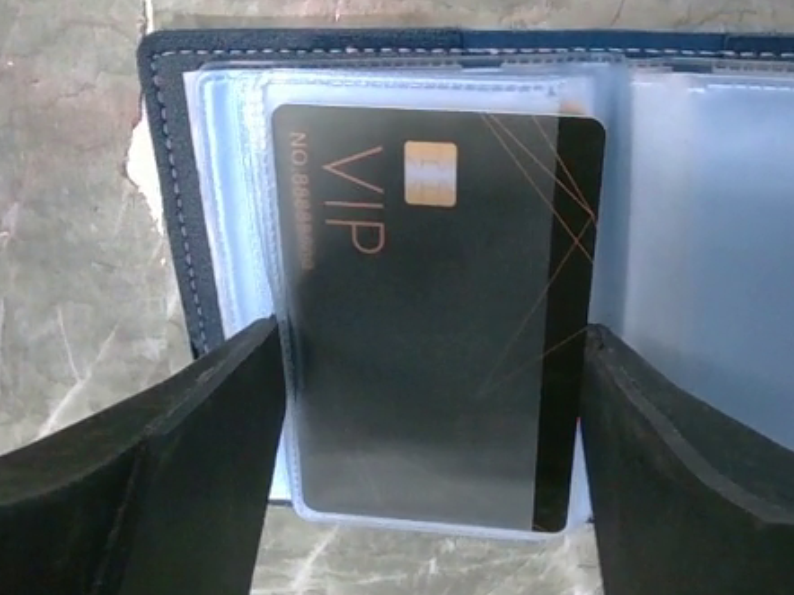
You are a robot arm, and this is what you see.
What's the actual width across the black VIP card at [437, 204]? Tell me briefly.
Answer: Something like 5.4cm.
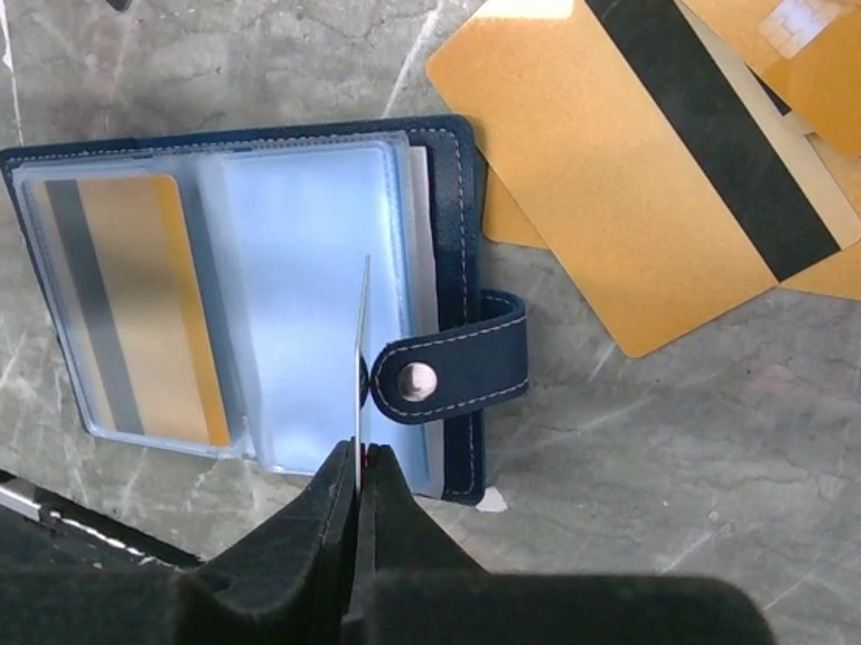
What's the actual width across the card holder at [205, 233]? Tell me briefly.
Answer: Something like 10.0cm.
